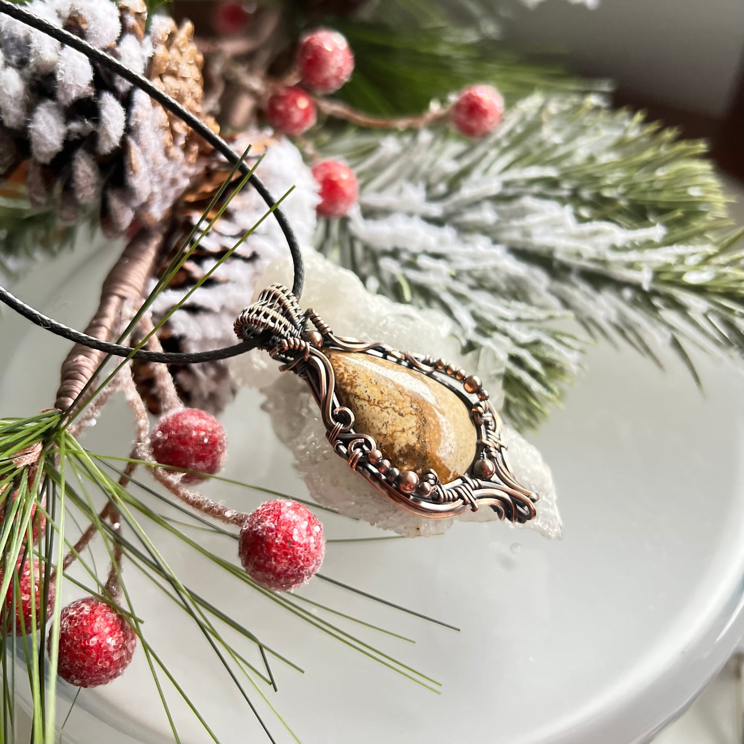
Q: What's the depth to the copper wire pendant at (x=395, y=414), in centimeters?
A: roughly 16.1 centimeters
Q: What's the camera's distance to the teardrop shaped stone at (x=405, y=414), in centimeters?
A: roughly 16.1 centimeters
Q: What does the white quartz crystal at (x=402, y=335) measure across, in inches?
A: roughly 1.3 inches
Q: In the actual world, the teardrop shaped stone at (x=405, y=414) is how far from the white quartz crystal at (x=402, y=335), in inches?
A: roughly 0.7 inches
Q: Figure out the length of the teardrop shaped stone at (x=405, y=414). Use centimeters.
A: roughly 2.8 centimeters
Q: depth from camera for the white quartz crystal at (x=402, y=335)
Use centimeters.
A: roughly 17.2 centimeters
